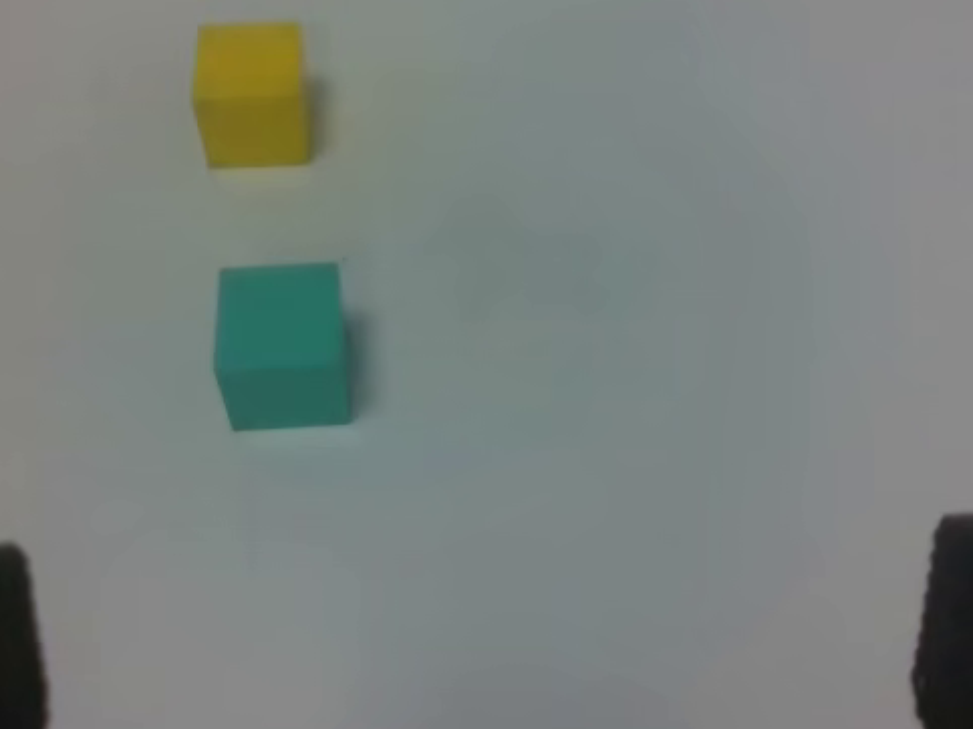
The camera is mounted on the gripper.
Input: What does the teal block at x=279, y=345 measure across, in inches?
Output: 1.6 inches
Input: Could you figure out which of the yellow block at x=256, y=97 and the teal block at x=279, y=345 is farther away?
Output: The yellow block
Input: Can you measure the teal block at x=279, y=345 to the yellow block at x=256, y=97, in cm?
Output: 11.7 centimeters
